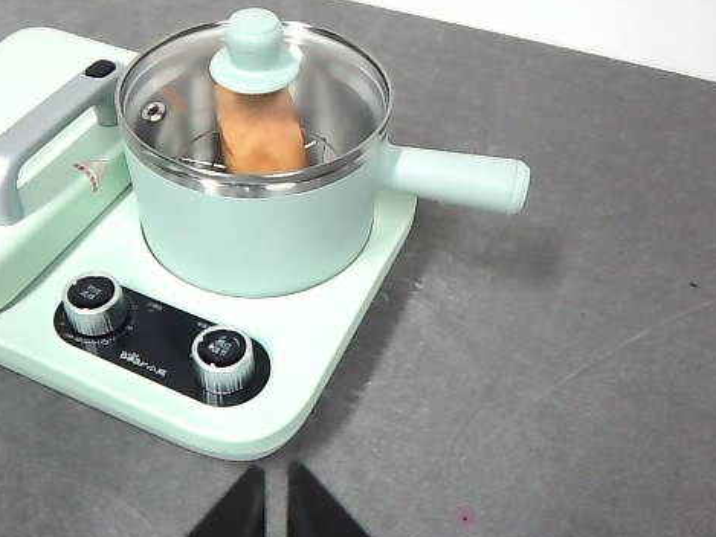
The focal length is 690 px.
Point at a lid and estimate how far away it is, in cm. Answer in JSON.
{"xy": [252, 51], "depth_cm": 35.9}
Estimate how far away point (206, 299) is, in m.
0.414
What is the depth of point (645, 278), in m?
0.500
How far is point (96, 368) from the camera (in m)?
0.382
